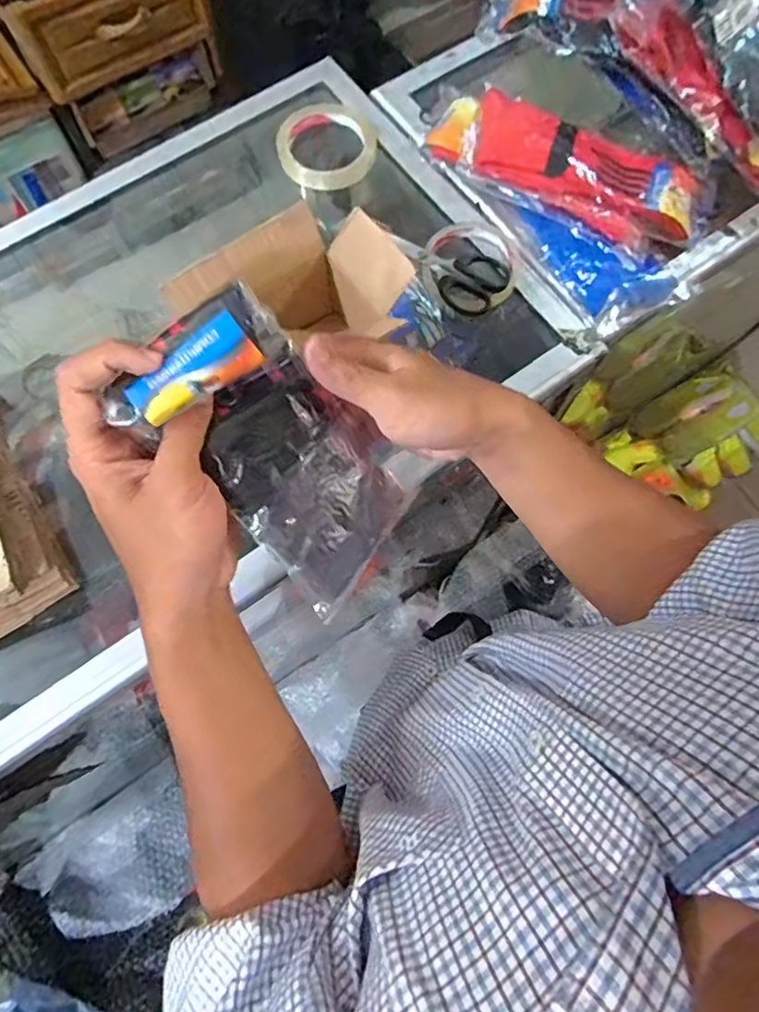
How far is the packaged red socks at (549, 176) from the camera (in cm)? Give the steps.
Opposite edges: (440, 118), (696, 223)
True span ≈ 27.2 cm
Span in the image = √((696 − 440)² + (223 − 118)²) = 277 px
Focal length ≈ 600 px
Depth = focal length × true span / span in the image = 600 × 27.2 / 277 = 58.9 cm
